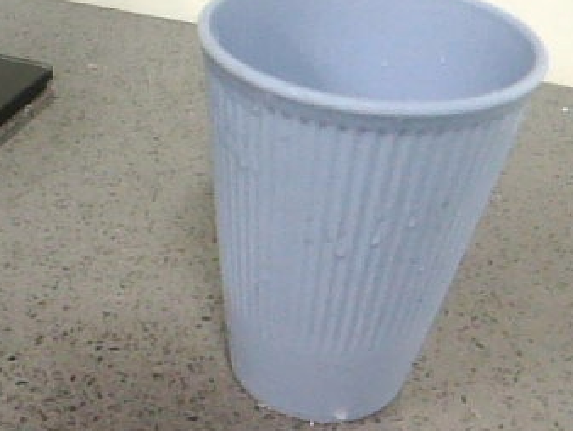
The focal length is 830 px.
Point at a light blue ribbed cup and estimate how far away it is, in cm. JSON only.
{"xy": [343, 296], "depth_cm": 19.8}
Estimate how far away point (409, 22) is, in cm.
22.3
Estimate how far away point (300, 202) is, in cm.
18.4
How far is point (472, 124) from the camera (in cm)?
17.0
